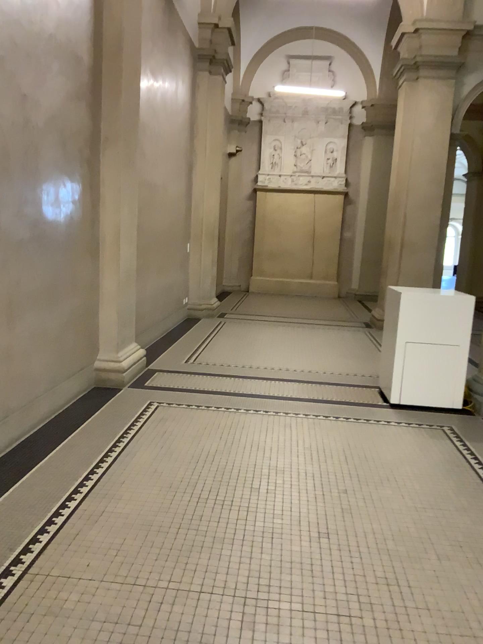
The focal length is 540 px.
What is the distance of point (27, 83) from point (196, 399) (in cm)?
260

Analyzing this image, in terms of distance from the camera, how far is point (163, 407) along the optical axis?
4.25 metres

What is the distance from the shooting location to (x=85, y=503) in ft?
8.95

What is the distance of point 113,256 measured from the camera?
4820 mm

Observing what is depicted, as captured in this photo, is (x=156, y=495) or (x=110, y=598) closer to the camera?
(x=110, y=598)

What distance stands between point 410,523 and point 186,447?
4.80 feet

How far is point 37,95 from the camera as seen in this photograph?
11.0 ft

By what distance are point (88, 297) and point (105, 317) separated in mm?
337

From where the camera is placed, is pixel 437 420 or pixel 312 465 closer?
pixel 312 465

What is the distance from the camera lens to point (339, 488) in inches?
120

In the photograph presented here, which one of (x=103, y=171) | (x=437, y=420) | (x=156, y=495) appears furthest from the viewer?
(x=103, y=171)

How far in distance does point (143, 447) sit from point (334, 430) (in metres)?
1.42

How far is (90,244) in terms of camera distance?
452 cm

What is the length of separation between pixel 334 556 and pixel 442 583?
45 centimetres

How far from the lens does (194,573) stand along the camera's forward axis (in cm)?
220

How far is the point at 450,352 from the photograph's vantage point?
4.57 metres

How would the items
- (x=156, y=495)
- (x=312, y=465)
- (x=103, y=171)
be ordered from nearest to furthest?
(x=156, y=495)
(x=312, y=465)
(x=103, y=171)

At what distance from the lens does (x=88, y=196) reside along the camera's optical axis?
4.38 meters

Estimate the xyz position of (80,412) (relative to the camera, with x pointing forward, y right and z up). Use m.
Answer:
(4.07, -1.23, -0.70)

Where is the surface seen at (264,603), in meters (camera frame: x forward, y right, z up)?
(2.04, 0.08, -1.08)

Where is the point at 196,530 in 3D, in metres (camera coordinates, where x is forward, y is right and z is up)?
(2.52, -0.22, -0.99)

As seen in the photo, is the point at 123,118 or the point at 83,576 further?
the point at 123,118

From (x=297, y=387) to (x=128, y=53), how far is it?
327 centimetres
